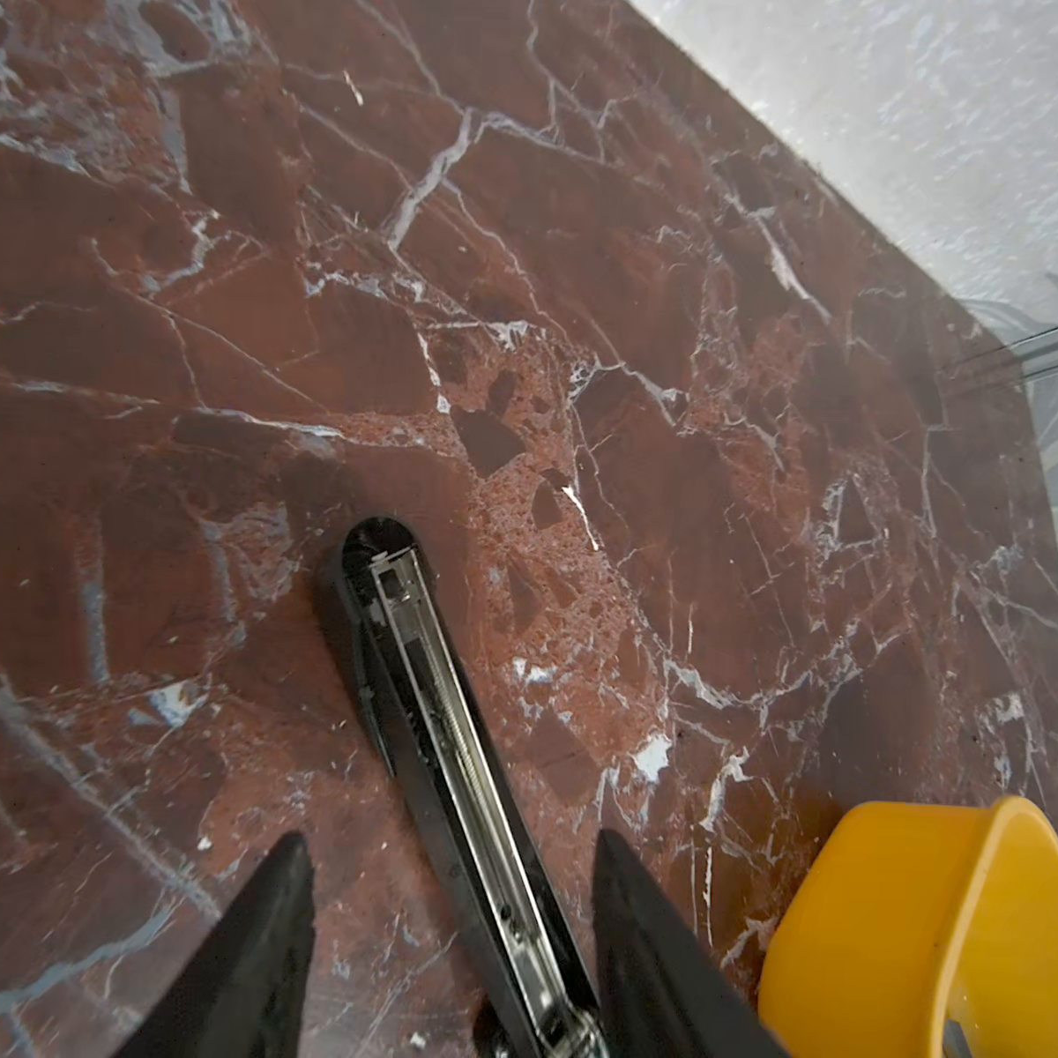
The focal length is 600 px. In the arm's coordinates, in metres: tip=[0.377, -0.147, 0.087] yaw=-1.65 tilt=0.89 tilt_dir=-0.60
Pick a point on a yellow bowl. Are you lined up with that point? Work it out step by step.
Yellow bowl: at (891, 915)
Where the gripper would land if it went straight down: (291, 803)
Error right in the picture ≈ 0.209 m
Error up in the picture ≈ -0.047 m
Picture right, in the arm's axes = (cos(yaw), sin(yaw)) = (cos(-1.65), sin(-1.65)) = (-0.079, -0.997)
Picture up, in the arm's axes = (-sin(yaw), cos(yaw)) = (0.997, -0.079)
Move = error right × picture right + error up × picture up = 0.209 × (-0.079, -0.997) + (-0.047) × (0.997, -0.079) = (-0.063, -0.205) m
Target = tip + move = (0.377, -0.147) + (-0.063, -0.205) = (0.314, -0.352) m
Length of the move = √((-0.063)² + (-0.205)²) = 0.214 m
Lined up (within 0.02 m)? 0.214 ≥ 0.02, so no
